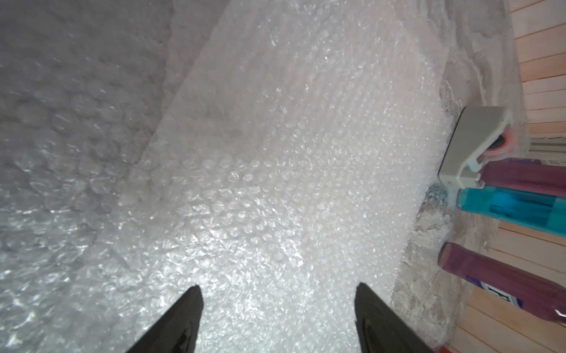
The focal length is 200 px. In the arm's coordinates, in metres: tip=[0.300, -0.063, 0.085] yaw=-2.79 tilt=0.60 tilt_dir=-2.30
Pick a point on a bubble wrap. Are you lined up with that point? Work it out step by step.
Bubble wrap: pixel (281, 175)
Going straight down, the gripper lands at: (231, 233)
Offset right in the picture: about 0.044 m
Offset up in the picture: about 0.039 m
Picture right, in the arm's axes = (cos(yaw), sin(yaw)) = (cos(-2.79), sin(-2.79)) = (-0.939, -0.344)
Picture up, in the arm's axes = (-sin(yaw), cos(yaw)) = (0.344, -0.939)
Move = offset right * picture right + offset up * picture up = 0.044 * (-0.939, -0.344) + 0.039 * (0.344, -0.939) = (-0.028, -0.052) m
Goal = tip + move = (0.300, -0.063) + (-0.028, -0.052) = (0.272, -0.115) m
Distance to move = sqrt((-0.028)^2 + (-0.052)^2) = 0.059 m
Lined up (within 0.02 m)? 0.059 >= 0.02, so no
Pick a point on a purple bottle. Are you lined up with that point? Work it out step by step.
Purple bottle: pixel (460, 265)
Going straight down, the gripper lands at: (231, 233)
Offset right in the picture: about 0.413 m
Offset up in the picture: about -0.147 m
Picture right, in the arm's axes = (cos(yaw), sin(yaw)) = (cos(-2.79), sin(-2.79)) = (-0.939, -0.344)
Picture up, in the arm's axes = (-sin(yaw), cos(yaw)) = (0.344, -0.939)
Move = offset right * picture right + offset up * picture up = 0.413 * (-0.939, -0.344) + (-0.147) * (0.344, -0.939) = (-0.438, -0.004) m
Goal = tip + move = (0.300, -0.063) + (-0.438, -0.004) = (-0.138, -0.067) m
Distance to move = sqrt((-0.438)^2 + (-0.004)^2) = 0.438 m
Lined up (within 0.02 m)? 0.438 >= 0.02, so no
